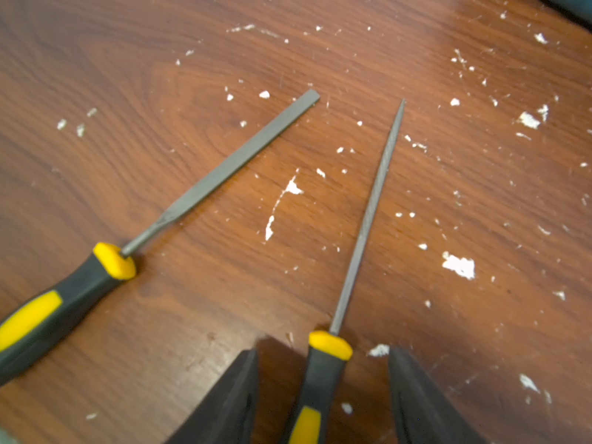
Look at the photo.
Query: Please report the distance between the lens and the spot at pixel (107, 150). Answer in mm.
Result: 136 mm or so.
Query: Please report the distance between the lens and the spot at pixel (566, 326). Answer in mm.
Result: 100 mm or so.
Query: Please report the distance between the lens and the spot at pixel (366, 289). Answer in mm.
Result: 109 mm or so.
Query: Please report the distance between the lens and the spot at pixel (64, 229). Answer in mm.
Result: 123 mm or so.
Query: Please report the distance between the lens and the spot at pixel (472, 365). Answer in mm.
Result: 97 mm or so.
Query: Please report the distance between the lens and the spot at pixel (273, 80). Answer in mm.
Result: 148 mm or so.
